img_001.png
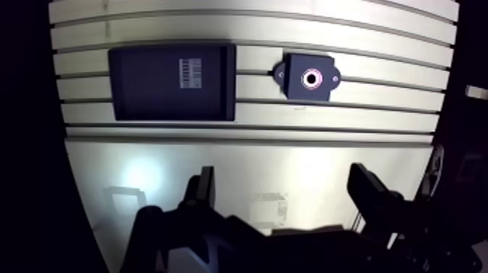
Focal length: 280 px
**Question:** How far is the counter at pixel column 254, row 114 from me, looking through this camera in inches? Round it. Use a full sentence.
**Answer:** The distance between the lens and the counter at pixel column 254, row 114 is 19 inches.

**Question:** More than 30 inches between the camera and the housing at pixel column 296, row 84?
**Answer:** Nope

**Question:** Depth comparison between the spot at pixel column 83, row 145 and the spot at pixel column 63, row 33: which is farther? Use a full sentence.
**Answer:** Between the spot at pixel column 83, row 145 and the spot at pixel column 63, row 33, the more distant from the lens is the spot at pixel column 83, row 145.

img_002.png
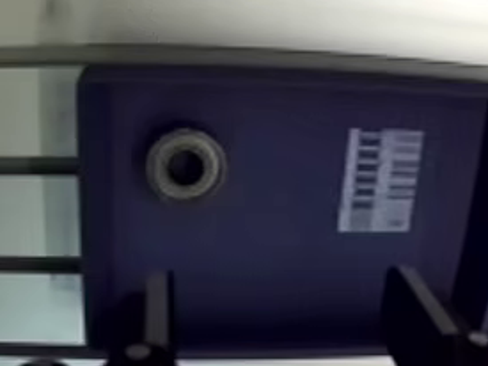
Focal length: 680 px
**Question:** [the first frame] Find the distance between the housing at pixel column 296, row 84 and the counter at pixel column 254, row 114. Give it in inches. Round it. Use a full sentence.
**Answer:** The housing at pixel column 296, row 84 and the counter at pixel column 254, row 114 sit about 4 inches from each other.

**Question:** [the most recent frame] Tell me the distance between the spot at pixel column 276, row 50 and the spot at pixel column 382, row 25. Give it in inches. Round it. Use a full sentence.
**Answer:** The vector from the spot at pixel column 276, row 50 to the spot at pixel column 382, row 25 has a length of 2 inches.

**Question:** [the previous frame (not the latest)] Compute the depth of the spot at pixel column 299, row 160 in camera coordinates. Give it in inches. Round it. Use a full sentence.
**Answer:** The distance between the camera and the spot at pixel column 299, row 160 comes out to 21 inches.

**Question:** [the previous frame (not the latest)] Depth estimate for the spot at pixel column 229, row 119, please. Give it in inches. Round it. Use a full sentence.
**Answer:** The camera sees the spot at pixel column 229, row 119 at a depth of 18 inches.

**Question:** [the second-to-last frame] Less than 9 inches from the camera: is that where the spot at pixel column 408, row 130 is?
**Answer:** Nope

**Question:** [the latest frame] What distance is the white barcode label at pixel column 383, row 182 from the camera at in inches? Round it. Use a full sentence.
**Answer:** Measured from the camera, the white barcode label at pixel column 383, row 182 is 12 inches away.

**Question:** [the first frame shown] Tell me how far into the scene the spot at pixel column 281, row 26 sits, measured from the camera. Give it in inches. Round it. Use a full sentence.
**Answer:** The range from the camera to the spot at pixel column 281, row 26 is 17 inches.

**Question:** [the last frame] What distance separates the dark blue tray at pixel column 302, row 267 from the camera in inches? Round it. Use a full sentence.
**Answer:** The camera is separated from the dark blue tray at pixel column 302, row 267 by 13 inches.

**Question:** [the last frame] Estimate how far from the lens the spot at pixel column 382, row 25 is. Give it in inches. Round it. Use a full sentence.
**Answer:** Looking through the camera, the spot at pixel column 382, row 25 is about 12 inches away.

